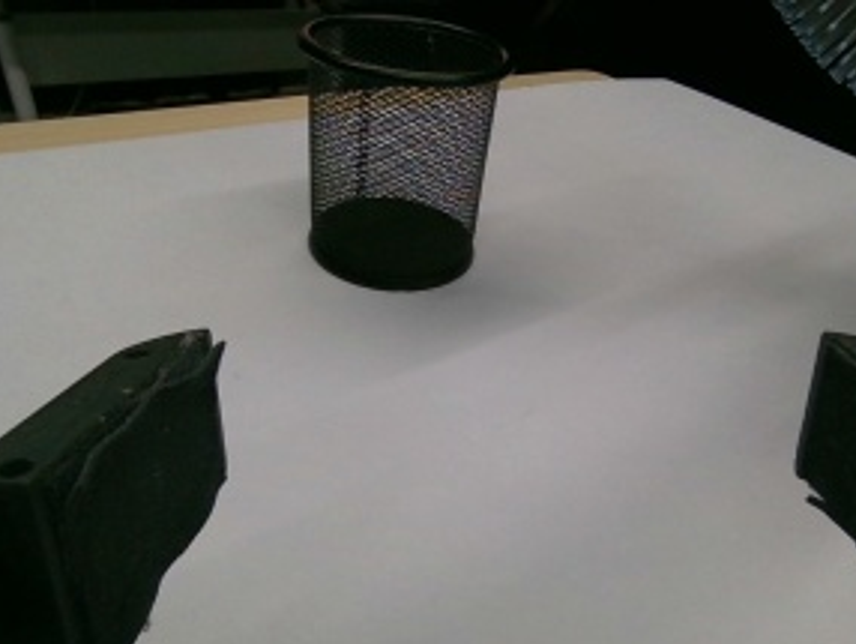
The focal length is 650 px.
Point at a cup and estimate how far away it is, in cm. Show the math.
Position in the image: (387, 238)
Edge pixels: (312, 151), (486, 151)
Span in the image = 486 − 312 = 174 px
Real span ≈ 7.5 cm
Distance = focal length × real span ÷ span in the image = 650 × 7.5 ÷ 174 = 28.0 cm
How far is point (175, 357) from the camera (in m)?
0.083
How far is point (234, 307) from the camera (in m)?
0.280
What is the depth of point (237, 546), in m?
0.192
